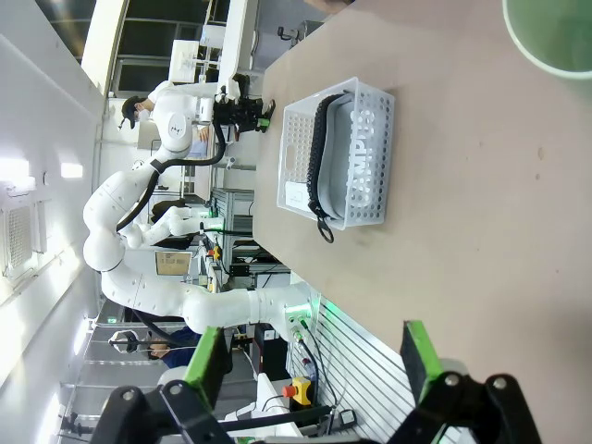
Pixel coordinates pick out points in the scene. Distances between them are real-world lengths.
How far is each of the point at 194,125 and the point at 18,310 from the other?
2.599 m

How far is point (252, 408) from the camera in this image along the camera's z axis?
1168 mm

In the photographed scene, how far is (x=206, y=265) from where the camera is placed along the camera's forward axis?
273.5 cm

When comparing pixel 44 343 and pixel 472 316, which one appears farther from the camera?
pixel 44 343

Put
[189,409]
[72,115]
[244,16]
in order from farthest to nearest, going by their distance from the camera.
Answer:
[72,115]
[244,16]
[189,409]

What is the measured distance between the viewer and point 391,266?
47.0 cm

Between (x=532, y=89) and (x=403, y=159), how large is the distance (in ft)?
0.698

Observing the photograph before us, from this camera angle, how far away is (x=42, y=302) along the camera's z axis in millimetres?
2667

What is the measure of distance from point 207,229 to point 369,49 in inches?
82.50

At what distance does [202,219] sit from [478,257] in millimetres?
2359

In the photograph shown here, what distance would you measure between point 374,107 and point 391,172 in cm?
9.7

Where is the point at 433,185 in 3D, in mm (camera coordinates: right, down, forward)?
(171, -55, 392)

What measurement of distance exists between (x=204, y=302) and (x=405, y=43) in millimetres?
774

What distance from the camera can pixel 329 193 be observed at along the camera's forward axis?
1.592 ft

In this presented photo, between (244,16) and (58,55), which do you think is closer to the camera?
(244,16)

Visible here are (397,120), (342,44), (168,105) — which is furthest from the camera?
(168,105)

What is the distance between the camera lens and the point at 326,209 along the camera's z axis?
476 millimetres

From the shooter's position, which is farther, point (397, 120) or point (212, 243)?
point (212, 243)

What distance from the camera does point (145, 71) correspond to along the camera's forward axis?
5.260 m

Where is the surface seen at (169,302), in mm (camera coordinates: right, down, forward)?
(-350, 202, 860)

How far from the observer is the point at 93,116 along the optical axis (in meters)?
4.409

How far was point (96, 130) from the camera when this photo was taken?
4.655 m

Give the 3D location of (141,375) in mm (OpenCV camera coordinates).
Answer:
(-1944, 1813, 3586)
